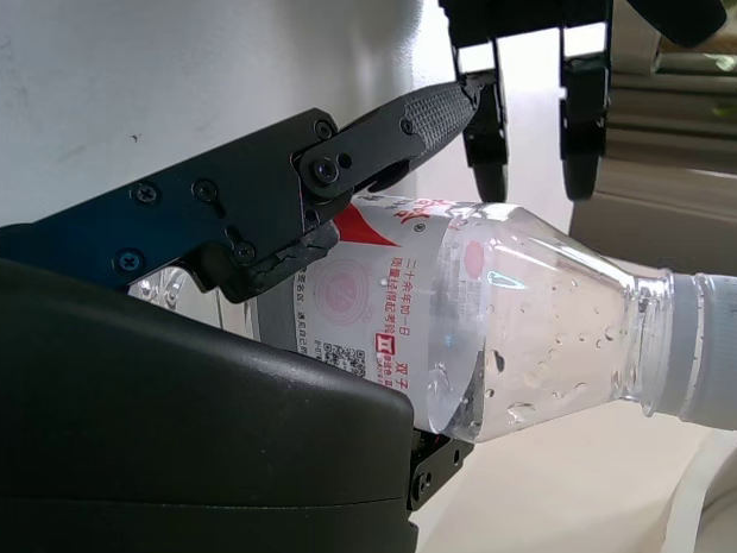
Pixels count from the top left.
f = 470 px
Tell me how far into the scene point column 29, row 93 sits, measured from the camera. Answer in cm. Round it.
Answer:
Close to 12 cm.
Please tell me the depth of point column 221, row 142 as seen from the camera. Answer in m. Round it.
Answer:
Somewhere near 0.18 m.
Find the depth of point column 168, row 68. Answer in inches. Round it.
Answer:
Somewhere near 6 in.
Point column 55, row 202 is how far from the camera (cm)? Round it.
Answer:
Roughly 14 cm from the viewpoint.
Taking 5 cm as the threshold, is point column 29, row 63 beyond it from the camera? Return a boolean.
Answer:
true
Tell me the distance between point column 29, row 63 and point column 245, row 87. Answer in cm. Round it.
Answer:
Around 7 cm.
